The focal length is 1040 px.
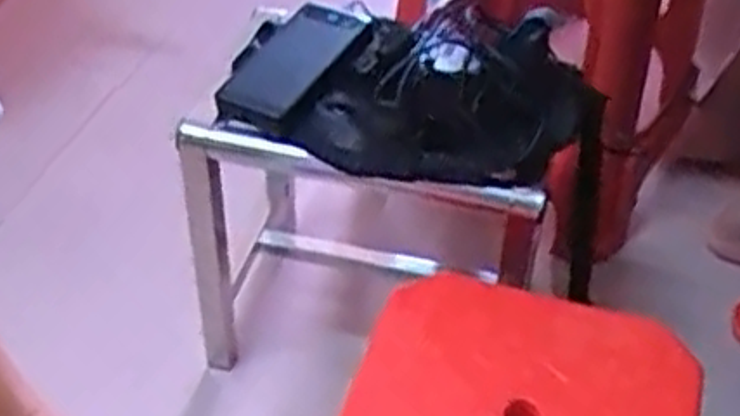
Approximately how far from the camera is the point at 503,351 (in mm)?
779

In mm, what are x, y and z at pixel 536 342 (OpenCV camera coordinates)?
(126, 101, 783)

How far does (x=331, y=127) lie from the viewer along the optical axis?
882 millimetres

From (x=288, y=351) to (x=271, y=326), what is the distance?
1.32 inches

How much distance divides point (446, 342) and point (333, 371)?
1.261 ft

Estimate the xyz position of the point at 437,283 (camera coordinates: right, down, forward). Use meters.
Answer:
(0.053, 0.059, 0.813)

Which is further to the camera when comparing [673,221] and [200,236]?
[673,221]

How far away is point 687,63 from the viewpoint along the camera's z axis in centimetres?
138.9

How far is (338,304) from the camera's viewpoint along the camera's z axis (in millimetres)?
1169

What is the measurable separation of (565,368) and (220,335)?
442mm

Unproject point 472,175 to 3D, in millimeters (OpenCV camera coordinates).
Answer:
(82, -26, 841)

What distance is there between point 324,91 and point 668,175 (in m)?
0.60

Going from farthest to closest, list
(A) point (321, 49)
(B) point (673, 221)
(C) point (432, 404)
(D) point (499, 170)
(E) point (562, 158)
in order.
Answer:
(B) point (673, 221) → (E) point (562, 158) → (A) point (321, 49) → (D) point (499, 170) → (C) point (432, 404)

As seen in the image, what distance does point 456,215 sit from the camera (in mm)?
1252

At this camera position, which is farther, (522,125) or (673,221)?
(673,221)

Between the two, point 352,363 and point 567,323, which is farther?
point 352,363

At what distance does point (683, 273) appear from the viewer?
1.26m

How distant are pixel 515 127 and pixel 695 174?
0.54 m

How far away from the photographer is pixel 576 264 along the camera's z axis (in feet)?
3.88

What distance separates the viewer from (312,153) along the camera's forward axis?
875 millimetres

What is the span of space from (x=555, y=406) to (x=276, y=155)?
317 mm

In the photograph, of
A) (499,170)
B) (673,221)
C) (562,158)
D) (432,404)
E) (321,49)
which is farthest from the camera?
(673,221)

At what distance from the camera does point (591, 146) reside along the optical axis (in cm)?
106.7
